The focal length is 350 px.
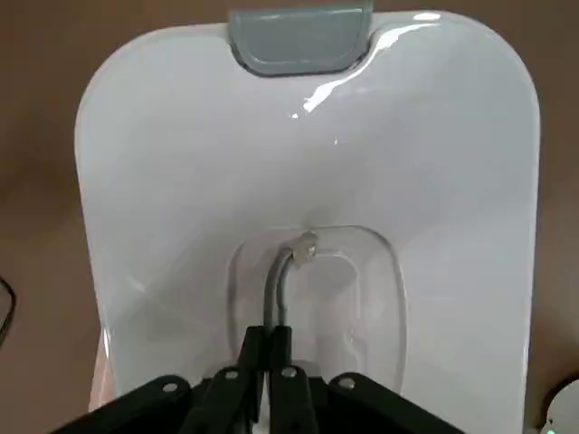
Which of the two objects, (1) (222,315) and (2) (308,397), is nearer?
(2) (308,397)

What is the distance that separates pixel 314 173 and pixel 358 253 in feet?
0.163

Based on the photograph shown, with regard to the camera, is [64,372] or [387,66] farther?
[64,372]

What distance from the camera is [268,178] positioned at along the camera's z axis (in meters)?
0.174

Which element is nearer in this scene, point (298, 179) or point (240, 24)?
point (240, 24)

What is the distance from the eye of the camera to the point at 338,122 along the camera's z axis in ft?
0.555

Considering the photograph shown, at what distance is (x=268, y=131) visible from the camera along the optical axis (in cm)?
16.8

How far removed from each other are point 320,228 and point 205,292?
6.9cm

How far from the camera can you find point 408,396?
193mm

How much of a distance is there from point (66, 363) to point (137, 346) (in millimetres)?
454

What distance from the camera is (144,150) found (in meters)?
0.163

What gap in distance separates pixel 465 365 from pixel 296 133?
15.7 cm

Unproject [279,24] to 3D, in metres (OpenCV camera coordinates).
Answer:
(-0.005, -0.085, 0.153)

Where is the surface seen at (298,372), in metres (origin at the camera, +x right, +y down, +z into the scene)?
(0.003, 0.048, 0.108)

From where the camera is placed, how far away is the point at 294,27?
0.504 ft

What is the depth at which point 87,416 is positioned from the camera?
0.297 ft

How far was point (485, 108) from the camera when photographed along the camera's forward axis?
0.555ft

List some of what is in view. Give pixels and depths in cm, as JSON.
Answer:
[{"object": "handle", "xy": [317, 289], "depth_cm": 19.0}]
